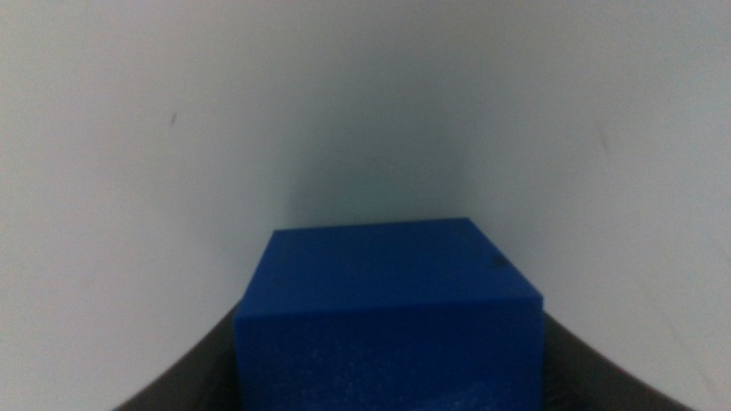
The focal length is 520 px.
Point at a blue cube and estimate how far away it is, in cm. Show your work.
Location: (390, 313)
Opposite edges: (234, 314), (541, 314)
Size in the image = 541 - 234 = 307 px
True size ≈ 5.5 cm
Distance = focal length * true size / size in the image = 520 * 5.5 / 307 = 9.3 cm
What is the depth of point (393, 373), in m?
0.093
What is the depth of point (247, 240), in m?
0.145
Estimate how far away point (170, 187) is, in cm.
14.5
